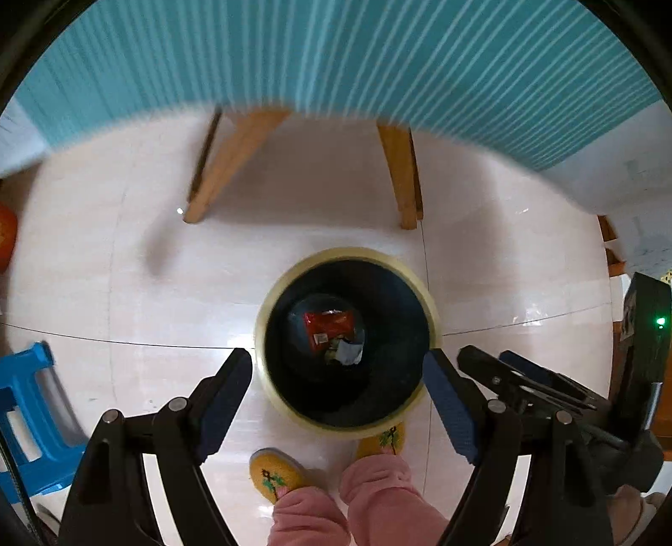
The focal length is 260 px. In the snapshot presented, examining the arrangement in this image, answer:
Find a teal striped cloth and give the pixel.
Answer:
(357, 53)

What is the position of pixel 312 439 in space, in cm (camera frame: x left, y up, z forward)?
(5.0, -36.2, 48.7)

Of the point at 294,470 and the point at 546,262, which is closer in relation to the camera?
the point at 294,470

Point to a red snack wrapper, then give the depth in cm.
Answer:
(326,326), 50.4 cm

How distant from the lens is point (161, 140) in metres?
0.528

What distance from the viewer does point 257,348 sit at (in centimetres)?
27.6

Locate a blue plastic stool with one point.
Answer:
[27,412]

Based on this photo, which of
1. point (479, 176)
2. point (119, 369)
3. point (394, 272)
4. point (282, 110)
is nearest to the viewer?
point (282, 110)

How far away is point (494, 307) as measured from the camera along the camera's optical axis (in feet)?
2.119

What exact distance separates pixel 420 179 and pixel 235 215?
487 millimetres

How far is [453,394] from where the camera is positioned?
80 mm

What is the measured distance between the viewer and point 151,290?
18.48 inches

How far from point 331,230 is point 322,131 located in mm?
287

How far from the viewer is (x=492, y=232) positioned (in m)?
0.691

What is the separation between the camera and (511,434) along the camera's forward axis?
0.053 meters

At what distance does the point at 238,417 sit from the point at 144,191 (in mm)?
581

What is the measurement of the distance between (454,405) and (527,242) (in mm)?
919

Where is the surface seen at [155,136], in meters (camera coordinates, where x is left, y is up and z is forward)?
(0.500, 0.388, 0.526)

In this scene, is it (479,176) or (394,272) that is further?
(479,176)

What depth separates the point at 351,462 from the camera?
49.1cm
